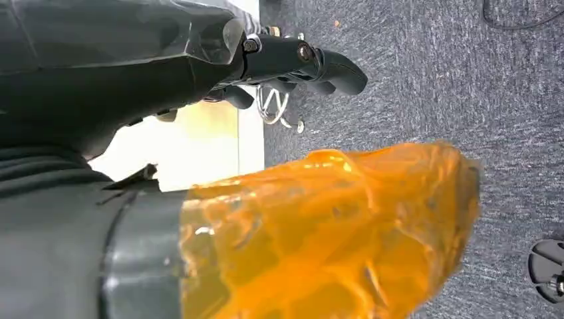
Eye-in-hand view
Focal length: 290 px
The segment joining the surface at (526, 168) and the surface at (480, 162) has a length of 6.2 cm.
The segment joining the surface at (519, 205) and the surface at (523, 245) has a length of 5.9 cm.
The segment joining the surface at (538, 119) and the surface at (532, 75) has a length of 6.3 cm.
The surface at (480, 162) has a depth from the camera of 46.0 cm.
